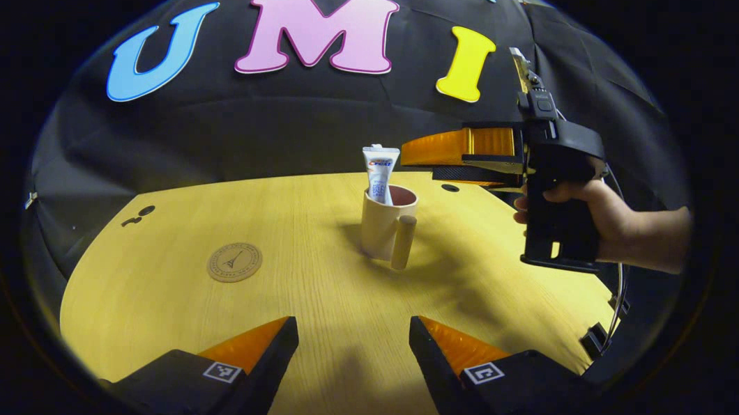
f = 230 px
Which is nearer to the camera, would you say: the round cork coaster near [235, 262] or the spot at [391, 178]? round cork coaster near [235, 262]
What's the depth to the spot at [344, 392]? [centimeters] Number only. 13.5
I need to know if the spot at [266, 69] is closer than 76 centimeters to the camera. yes
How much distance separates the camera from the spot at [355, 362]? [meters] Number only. 0.169
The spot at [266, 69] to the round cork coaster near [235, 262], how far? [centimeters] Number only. 45.1
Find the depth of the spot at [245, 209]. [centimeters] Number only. 41.5
